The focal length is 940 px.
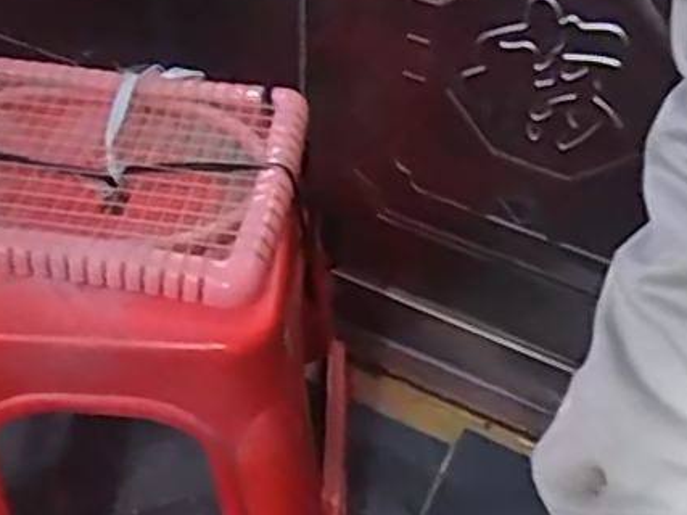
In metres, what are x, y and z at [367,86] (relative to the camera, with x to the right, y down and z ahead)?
(0.024, -0.173, 0.947)

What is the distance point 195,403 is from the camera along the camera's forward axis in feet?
2.263

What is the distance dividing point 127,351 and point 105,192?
0.136 meters

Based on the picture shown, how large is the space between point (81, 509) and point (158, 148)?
49.6cm

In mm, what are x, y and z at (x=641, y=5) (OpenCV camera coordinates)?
(238, -201, 756)

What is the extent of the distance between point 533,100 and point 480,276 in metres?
0.363

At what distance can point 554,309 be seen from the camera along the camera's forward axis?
126.1cm

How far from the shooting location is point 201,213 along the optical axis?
70.5 centimetres

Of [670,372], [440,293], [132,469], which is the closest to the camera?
[670,372]

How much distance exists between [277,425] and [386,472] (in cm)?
39.2

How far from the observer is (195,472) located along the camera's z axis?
1033 millimetres

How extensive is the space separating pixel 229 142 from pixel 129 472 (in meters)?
0.458

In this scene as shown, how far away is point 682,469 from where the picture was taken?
0.812ft

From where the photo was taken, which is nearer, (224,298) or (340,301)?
(224,298)

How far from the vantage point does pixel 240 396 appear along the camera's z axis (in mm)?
691

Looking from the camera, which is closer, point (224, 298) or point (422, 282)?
point (224, 298)

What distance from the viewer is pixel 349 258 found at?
1076mm

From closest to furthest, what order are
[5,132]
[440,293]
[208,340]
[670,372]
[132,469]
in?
1. [670,372]
2. [208,340]
3. [5,132]
4. [132,469]
5. [440,293]

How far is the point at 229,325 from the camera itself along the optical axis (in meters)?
0.661

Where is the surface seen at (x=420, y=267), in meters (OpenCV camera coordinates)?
(0.092, 0.012, 1.127)

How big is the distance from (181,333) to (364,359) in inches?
19.97

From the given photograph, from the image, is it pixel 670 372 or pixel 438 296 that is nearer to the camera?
pixel 670 372

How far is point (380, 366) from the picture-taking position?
1148mm
